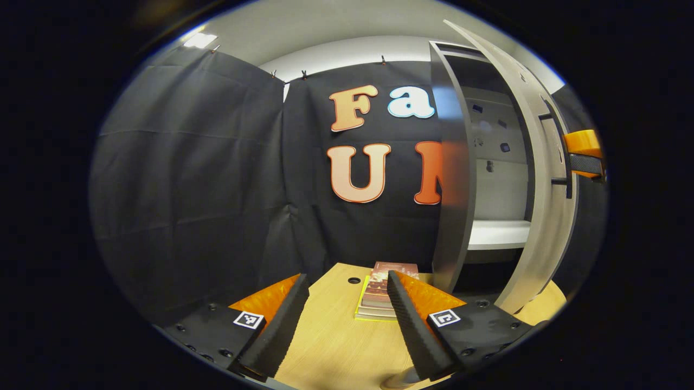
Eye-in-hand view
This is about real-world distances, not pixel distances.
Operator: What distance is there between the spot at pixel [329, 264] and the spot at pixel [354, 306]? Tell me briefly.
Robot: About 0.449 m.
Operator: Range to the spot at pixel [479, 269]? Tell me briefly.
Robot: 0.413 m, roughly.
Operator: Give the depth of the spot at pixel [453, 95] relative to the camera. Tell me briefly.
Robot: Roughly 0.276 m from the viewpoint.
